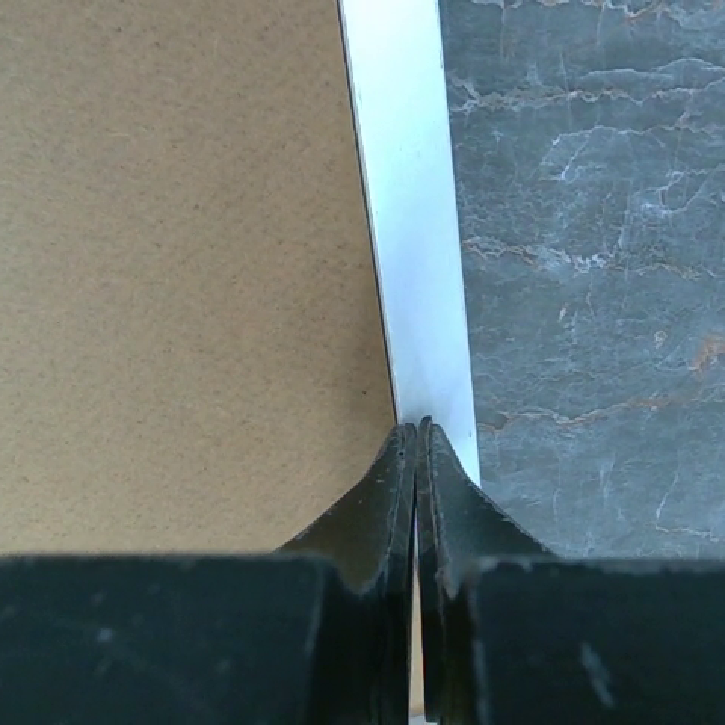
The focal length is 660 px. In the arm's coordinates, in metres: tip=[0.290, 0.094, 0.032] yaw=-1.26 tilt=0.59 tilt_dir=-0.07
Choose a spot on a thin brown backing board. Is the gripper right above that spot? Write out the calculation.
Thin brown backing board: pixel (85, 355)
Spot straight below the gripper: (403, 415)
Offset right in the image ≈ -0.069 m
Offset up in the image ≈ 0.021 m
Image right, in the arm's axes = (cos(yaw), sin(yaw)) = (cos(-1.26), sin(-1.26)) = (0.306, -0.952)
Image up, in the arm's axes = (-sin(yaw), cos(yaw)) = (0.952, 0.306)
Move = offset right × image right + offset up × image up = -0.069 × (0.306, -0.952) + 0.021 × (0.952, 0.306) = (-0.001, 0.072) m
New position = tip + move = (0.290, 0.094) + (-0.001, 0.072) = (0.289, 0.166) m
Length of the move = √((-0.001)² + 0.072²) = 0.072 m
Lined up (within 0.02 m)? 0.072 ≥ 0.02, so no
